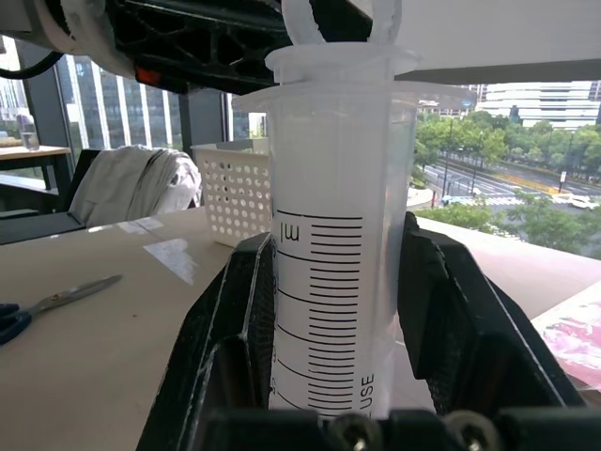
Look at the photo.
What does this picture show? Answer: It shows a robotic gripper holding a clear plastic syringe over a table in a room with large windows.
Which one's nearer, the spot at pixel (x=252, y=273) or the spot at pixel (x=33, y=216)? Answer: the spot at pixel (x=252, y=273)
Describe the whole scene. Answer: A black gripper holds a translucent plastic syringe with black markings above a tan work surface. A pair of scissors and a white perforated basket rest on the surface, and a cloth is draped over a chair at the left. Large windows behind look out on trees, a road and buildings.
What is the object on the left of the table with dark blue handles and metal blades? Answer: It is a pair of scissors.
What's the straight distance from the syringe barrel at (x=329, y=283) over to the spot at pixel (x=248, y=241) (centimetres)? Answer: approx. 2.2 cm
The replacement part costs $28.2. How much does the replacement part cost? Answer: The replacement part costs $28.2.
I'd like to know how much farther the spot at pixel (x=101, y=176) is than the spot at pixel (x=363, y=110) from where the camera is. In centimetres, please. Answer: approx. 81.7 cm
